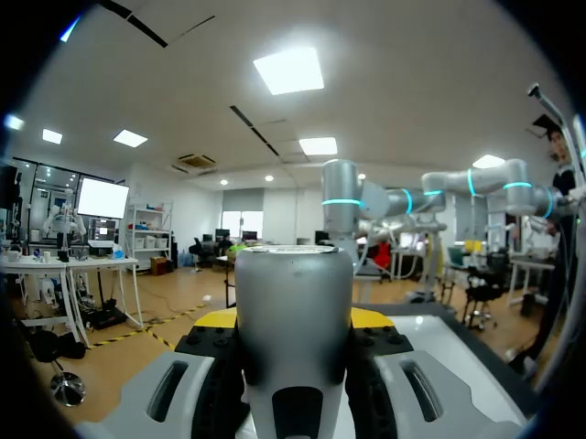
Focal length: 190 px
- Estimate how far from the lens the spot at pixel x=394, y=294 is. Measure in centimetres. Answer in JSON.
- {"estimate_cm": 300.8}
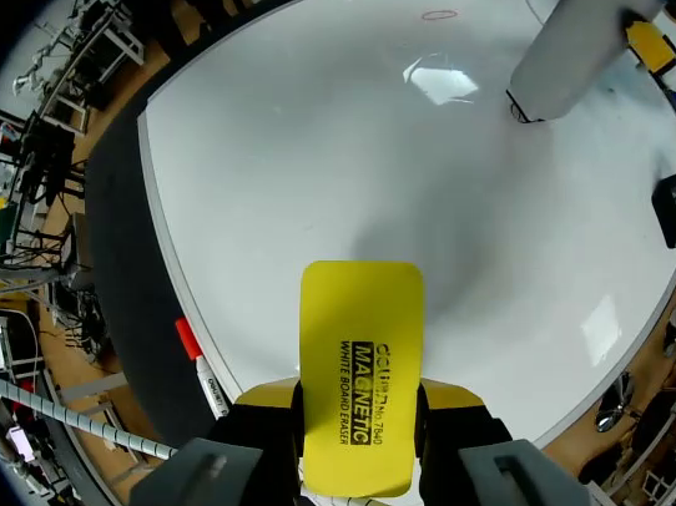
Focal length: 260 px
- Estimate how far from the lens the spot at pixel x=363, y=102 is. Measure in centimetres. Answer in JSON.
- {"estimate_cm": 19.4}
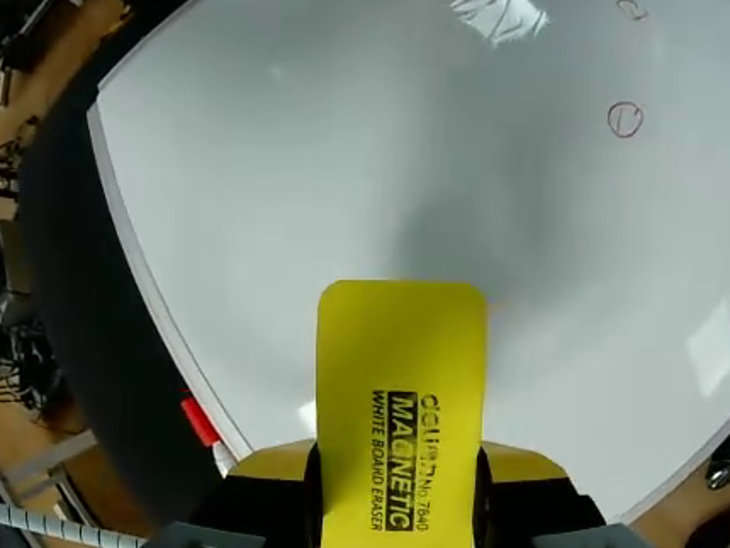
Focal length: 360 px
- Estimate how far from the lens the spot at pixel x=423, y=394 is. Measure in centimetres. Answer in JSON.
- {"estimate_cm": 9.0}
